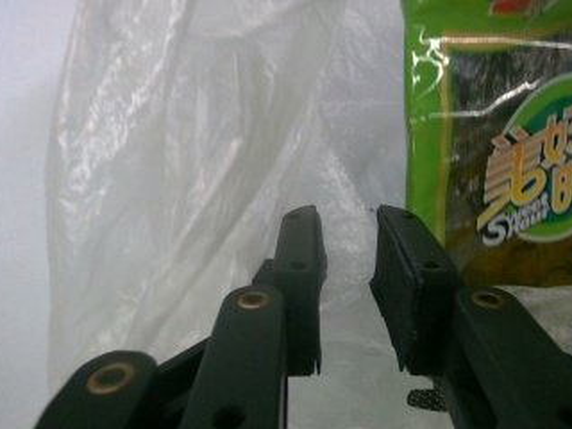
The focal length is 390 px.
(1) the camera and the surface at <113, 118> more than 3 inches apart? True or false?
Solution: true
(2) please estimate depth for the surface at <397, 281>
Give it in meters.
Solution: about 0.078 meters
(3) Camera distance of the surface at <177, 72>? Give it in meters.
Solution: about 0.156 meters
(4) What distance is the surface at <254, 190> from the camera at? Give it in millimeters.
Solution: about 144 millimeters
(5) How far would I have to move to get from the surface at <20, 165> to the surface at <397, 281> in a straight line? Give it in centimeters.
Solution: about 15.5 centimeters
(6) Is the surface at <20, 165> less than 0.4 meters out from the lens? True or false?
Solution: true
